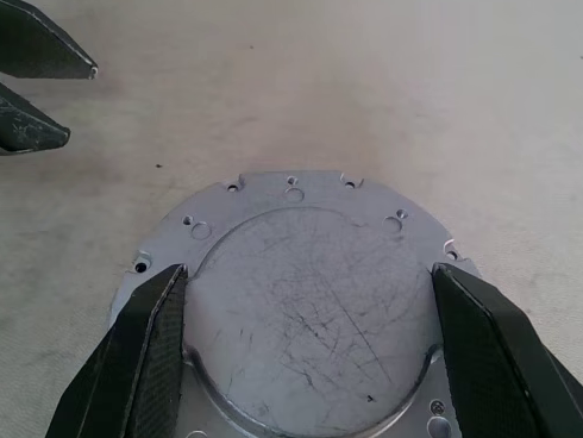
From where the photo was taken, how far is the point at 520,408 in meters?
0.07

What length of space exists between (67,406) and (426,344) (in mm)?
69

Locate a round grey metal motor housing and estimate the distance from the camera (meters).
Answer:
[305, 338], 0.096 meters

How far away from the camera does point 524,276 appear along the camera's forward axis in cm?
14.0

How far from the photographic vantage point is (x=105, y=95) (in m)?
0.17

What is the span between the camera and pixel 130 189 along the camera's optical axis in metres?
0.15

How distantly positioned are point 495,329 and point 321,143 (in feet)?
0.32

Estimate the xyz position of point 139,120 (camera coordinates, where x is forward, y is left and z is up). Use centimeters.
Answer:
(16.1, 5.3, 3.5)

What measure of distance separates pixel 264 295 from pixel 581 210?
0.375 feet

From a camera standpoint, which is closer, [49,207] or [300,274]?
[300,274]

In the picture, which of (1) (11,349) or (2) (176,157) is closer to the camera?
(1) (11,349)

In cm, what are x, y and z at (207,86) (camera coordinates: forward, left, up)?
(17.3, 3.1, 5.0)

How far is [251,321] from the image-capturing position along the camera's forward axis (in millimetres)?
97

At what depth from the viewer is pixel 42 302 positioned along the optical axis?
12.4 centimetres

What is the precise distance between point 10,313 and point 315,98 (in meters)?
0.12

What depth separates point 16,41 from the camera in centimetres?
14.3

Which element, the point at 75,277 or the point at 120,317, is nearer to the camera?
the point at 120,317

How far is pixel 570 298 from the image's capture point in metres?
0.14
